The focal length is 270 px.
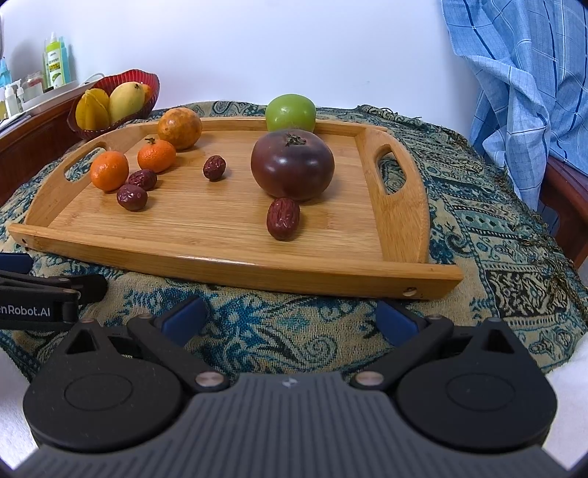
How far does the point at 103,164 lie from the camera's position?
210 millimetres

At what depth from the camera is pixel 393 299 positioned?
155mm

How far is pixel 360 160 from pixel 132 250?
0.768 feet

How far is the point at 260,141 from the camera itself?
0.680 feet

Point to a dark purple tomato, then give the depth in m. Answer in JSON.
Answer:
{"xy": [292, 164], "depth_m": 0.191}

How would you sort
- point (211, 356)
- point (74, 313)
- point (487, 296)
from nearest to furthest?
point (74, 313) → point (211, 356) → point (487, 296)

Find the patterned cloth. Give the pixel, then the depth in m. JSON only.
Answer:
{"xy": [496, 206], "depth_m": 0.250}

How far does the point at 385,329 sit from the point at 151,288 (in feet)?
0.45

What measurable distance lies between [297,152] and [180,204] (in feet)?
0.34

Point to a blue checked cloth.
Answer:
(515, 74)

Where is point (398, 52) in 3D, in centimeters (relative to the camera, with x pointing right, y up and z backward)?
(25.3, 43.2, -50.8)

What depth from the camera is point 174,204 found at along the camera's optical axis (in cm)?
21.2

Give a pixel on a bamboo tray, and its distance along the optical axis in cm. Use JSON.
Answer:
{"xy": [206, 235], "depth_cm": 18.4}

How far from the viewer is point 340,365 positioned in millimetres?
129

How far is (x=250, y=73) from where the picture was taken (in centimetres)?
58.3

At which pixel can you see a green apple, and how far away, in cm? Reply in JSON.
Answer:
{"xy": [291, 111], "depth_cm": 26.8}

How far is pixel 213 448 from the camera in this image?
3.6 centimetres

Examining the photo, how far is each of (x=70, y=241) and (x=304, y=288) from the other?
6.61 inches

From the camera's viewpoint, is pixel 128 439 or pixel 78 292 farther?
pixel 78 292

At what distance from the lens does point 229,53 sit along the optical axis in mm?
553

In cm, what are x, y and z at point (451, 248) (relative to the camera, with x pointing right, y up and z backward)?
(12.6, -1.0, -19.0)

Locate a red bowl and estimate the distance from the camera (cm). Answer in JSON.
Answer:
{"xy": [153, 90], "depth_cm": 45.6}

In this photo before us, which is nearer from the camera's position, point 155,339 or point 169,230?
point 155,339
